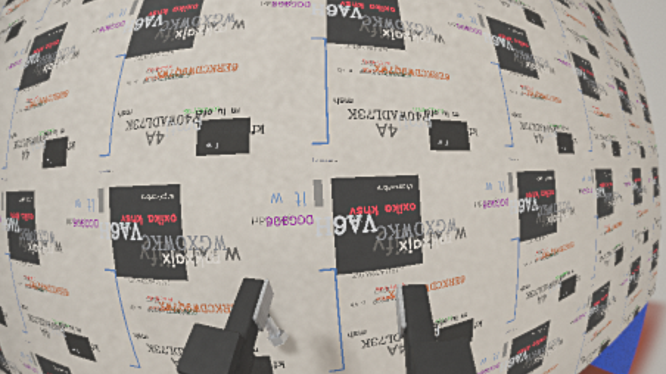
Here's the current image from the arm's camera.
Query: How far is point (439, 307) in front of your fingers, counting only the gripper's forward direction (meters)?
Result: approx. 0.041 m
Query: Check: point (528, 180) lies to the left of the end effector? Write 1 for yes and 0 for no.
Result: 0
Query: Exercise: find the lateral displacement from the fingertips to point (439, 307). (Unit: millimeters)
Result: right by 77 mm
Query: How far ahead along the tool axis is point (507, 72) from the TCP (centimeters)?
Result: approx. 18.2 cm
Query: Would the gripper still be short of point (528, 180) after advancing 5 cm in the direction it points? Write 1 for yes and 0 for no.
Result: 1
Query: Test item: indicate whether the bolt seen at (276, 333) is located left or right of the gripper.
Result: left
